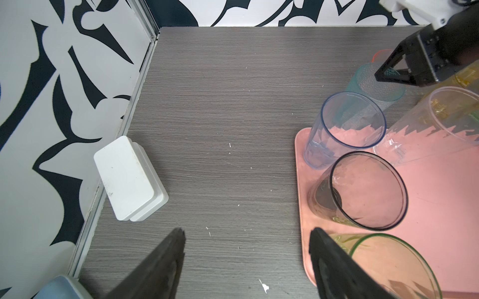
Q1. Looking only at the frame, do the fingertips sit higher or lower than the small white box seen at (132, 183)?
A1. lower

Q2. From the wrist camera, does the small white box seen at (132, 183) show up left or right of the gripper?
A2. left

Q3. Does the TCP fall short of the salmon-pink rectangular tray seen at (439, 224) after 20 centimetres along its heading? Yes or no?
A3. no

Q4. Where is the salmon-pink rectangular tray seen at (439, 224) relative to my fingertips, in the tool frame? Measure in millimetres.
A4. right 348 millimetres, down 168 millimetres and forward 139 millimetres

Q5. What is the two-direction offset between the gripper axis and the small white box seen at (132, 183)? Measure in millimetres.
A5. left 194 millimetres and down 101 millimetres

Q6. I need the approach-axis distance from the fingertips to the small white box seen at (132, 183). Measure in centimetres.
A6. roughly 17.2 centimetres

